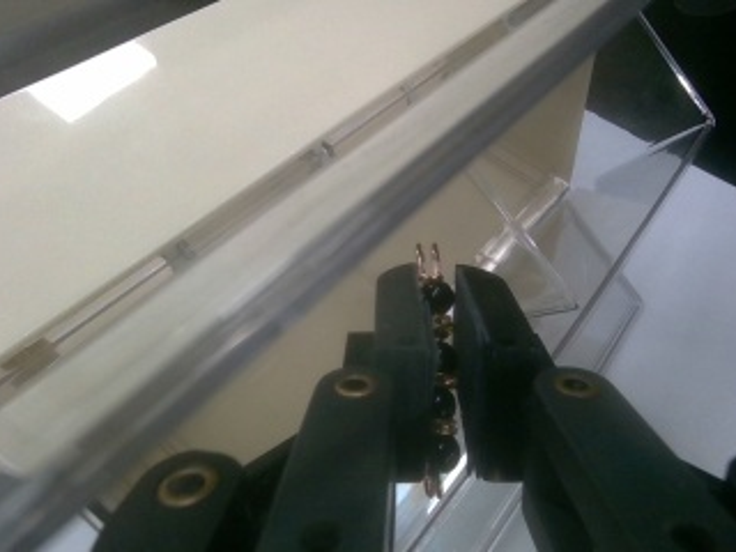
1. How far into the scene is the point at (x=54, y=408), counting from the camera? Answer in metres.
It's 0.095 m away.
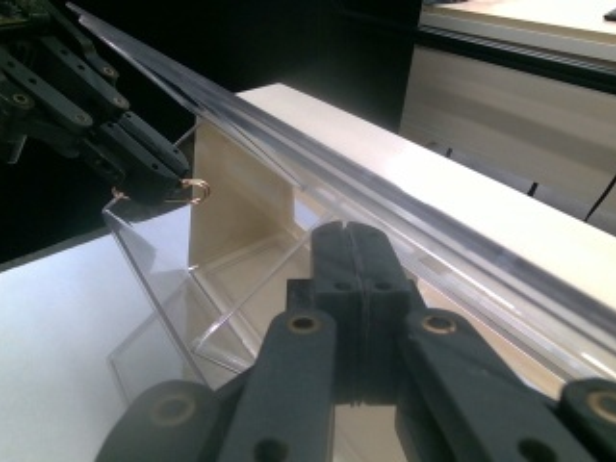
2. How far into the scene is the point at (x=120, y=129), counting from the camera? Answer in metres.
It's 0.192 m away.
